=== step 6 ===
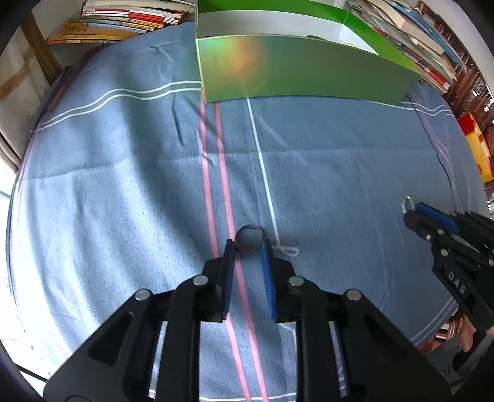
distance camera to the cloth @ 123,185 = 5.4 in
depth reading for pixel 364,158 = 6.2 in
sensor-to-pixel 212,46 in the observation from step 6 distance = 4.1 in
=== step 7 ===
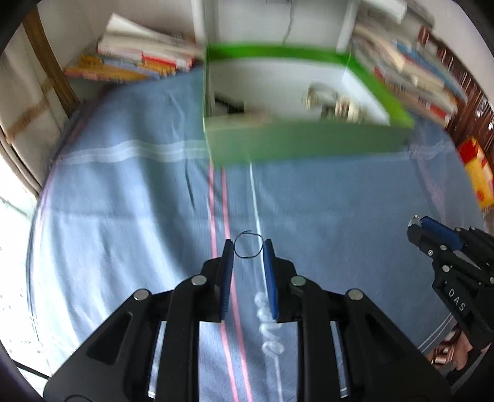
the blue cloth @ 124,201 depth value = 7.7 in
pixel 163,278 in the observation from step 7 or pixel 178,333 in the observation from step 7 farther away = pixel 163,278 in the observation from step 7
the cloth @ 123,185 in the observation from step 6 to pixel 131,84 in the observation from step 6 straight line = 5.6 in
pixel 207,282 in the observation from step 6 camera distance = 3.0 in
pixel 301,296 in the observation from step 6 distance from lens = 2.7 in
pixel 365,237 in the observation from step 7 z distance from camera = 7.1 in
